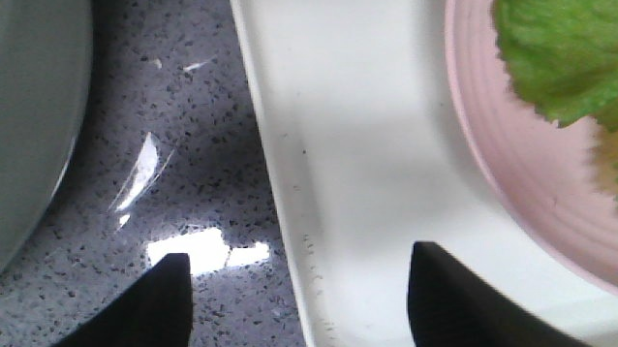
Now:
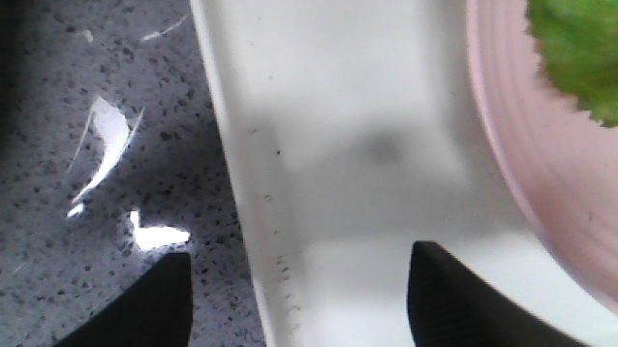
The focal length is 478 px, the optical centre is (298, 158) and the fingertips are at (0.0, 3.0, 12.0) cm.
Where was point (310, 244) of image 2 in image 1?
[330, 224]
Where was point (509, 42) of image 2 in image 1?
[483, 65]
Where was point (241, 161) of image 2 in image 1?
[276, 159]
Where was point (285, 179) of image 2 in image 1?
[309, 173]
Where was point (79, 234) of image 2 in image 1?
[147, 217]
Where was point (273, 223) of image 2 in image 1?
[301, 208]
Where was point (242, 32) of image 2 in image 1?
[277, 58]
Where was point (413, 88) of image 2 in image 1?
[409, 101]
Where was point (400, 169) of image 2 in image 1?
[399, 163]
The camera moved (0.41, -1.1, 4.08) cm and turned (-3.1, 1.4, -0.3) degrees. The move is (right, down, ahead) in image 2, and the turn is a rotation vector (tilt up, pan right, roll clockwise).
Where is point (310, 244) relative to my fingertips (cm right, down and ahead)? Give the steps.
Same point in image 1: (330, 224)
Lens distortion: small
Without the rotation = (330, 224) rotated by (3.1, -1.4, 0.3) degrees = (318, 198)
Disparity in y = 198 - 244 = -46 px
Pixels from centre = 198 - 158 = 40 px
Depth = (focal length * move down - pixels from centre * move ahead) / disparity = (478 * (-1.1) - 40 * 4.08) / (-46) = (-525.8 - 163.2) / (-46) = -689 / (-46) = 15.0 cm
Right of the camera = (x - centre x) * depth / focal length = (310 - 298) * 15.0 / 478 = 0.4 cm
Down from the camera = (y - centre y) * depth / focal length = (244 - 158) * 15.0 / 478 = 2.7 cm
From the fingertips = (right, down, depth) - fingertips = (0.4, 2.7, 15.0) - (0.0, 3.0, 12.0) = (0.4, -0.3, 3.0) cm
Is that point where the fingertips would close? no
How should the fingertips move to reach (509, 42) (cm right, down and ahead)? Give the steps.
Same point in image 1: (483, 65)
Lens distortion: small
Without the rotation = (483, 65) rotated by (3.1, -1.4, 0.3) degrees = (472, 40)
Disparity in x = 472 - 509 = -37 px
Pixels from centre = 472 - 298 = 174 px
Depth = (focal length * move right - pixels from centre * move ahead) / disparity = (478 * 0.41 - 174 * 4.08) / (-37) = (195.98 - 709.92) / (-37) = -513.94 / (-37) = 13.9 cm
Right of the camera = (x - centre x) * depth / focal length = (509 - 298) * 13.9 / 478 = 6.1 cm
Down from the camera = (y - centre y) * depth / focal length = (42 - 158) * 13.9 / 478 = -3.4 cm
From the fingertips = (right, down, depth) - fingertips = (6.1, -3.4, 13.9) - (0.0, 3.0, 12.0) = (6.1, -6.4, 1.9) cm
Is that point where the fingertips would close? no
